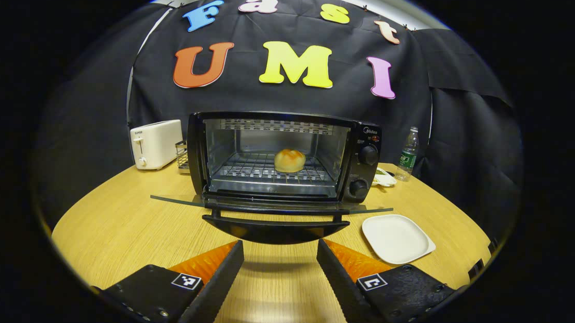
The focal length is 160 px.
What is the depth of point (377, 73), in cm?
59.5
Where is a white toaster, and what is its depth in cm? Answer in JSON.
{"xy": [156, 143], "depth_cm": 37.9}
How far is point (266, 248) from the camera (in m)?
0.208
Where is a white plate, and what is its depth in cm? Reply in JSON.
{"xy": [397, 238], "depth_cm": 21.5}
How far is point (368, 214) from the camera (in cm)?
29.1
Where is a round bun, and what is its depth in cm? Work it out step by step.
Location: (289, 160)
Edge pixels: (274, 160), (305, 160)
Apparent size = 305 − 274 = 31 px
True size ≈ 6.5 cm
Depth = focal length × true size ÷ apparent size = 160 × 6.5 ÷ 31 = 33.5 cm
